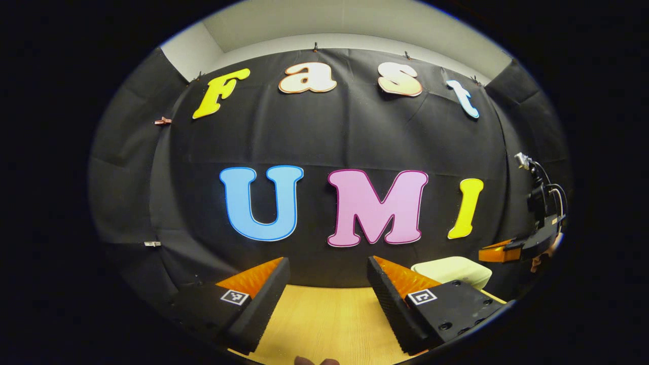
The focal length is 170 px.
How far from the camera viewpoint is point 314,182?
51.0 cm

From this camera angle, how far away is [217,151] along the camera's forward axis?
1.746 feet

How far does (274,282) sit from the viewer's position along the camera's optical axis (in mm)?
89

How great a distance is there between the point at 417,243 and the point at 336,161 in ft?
1.395

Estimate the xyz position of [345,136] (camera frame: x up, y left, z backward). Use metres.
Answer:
(0.189, -0.067, -0.510)

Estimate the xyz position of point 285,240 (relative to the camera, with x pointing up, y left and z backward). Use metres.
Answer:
(-0.213, 0.140, -0.524)

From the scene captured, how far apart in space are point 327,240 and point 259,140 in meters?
0.456

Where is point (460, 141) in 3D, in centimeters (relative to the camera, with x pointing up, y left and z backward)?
(20.3, -53.8, -45.5)

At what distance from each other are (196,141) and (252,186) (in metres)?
0.414

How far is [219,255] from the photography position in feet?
1.825

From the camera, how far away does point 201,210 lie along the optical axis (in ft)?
1.742

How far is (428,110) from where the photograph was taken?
47.9 centimetres

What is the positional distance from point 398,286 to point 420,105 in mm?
687

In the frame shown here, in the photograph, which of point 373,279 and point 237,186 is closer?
point 373,279

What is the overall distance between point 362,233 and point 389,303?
0.461 m

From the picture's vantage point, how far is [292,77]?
53.4cm

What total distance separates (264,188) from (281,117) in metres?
0.297

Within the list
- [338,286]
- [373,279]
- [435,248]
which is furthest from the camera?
[338,286]

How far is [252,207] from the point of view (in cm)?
51.5

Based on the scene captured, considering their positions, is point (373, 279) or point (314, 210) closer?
point (373, 279)

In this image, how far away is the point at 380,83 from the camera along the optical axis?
0.505 meters

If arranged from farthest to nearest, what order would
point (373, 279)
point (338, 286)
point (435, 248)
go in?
1. point (338, 286)
2. point (435, 248)
3. point (373, 279)
